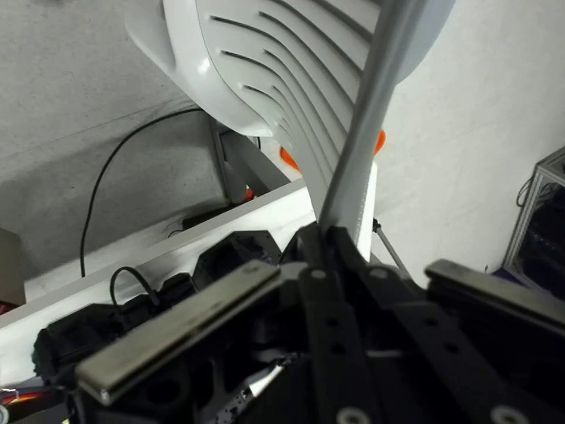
Of the desk @ (12, 348) and point (532, 172), the one in front from the camera's view is the desk @ (12, 348).
Of point (227, 220) and point (67, 139), the shallower in depth is point (227, 220).
Measured in 3D, the distance from point (67, 139) to the desk @ (12, 348) is 0.6 m.
distance from point (69, 219) to point (178, 135) is roughly 0.4 m
